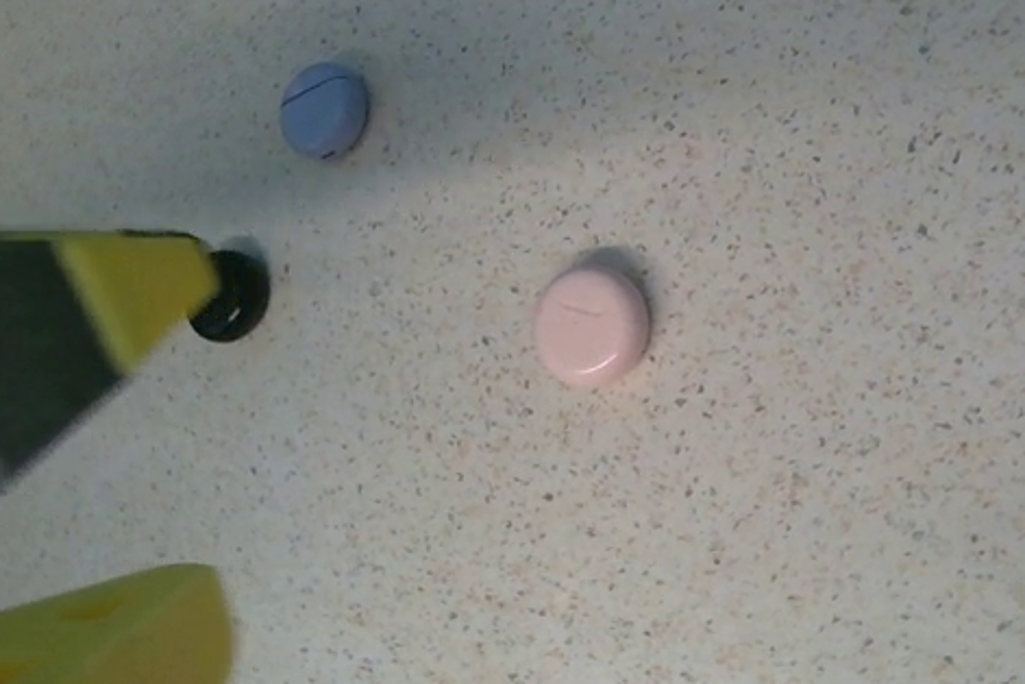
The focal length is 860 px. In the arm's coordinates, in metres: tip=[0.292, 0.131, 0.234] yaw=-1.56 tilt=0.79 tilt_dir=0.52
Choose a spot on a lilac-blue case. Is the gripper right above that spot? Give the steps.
Lilac-blue case: pixel (323, 107)
Where the gripper would land: (920, 512)
Error right in the image ≈ -0.265 m
Error up in the image ≈ 0.193 m
Image right, in the arm's axes = (cos(yaw), sin(yaw)) = (cos(-1.56), sin(-1.56)) = (0.011, -1.000)
Image up, in the arm's axes = (-sin(yaw), cos(yaw)) = (1.000, 0.011)
Move = error right × image right + error up × image up = -0.265 × (0.011, -1.000) + 0.193 × (1.000, 0.011) = (0.190, 0.267) m
New position = tip + move = (0.292, 0.131) + (0.190, 0.267) = (0.482, 0.398) m
Length of the move = √(0.190² + 0.267²) = 0.328 m
Lined up (within 0.02 m)? 0.328 ≥ 0.02, so no
